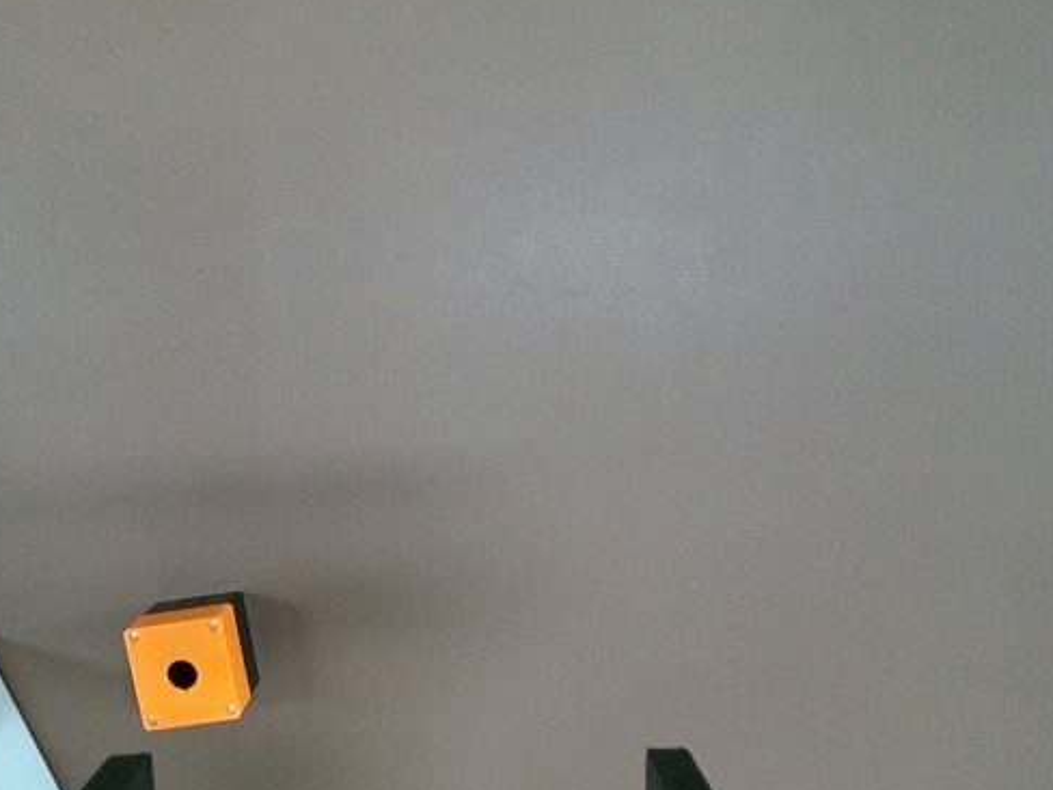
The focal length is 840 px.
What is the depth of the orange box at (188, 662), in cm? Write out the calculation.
Physical size ≈ 8.7 cm
Edges: (133, 674), (253, 650)
Apparent size = √((253 − 133)² + (674 − 650)²) = 122 px
Distance = focal length × physical size / apparent size = 840 × 8.7 / 122 = 59.9 cm
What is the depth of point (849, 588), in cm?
64.9
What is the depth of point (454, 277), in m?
0.61
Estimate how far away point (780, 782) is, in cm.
67.5
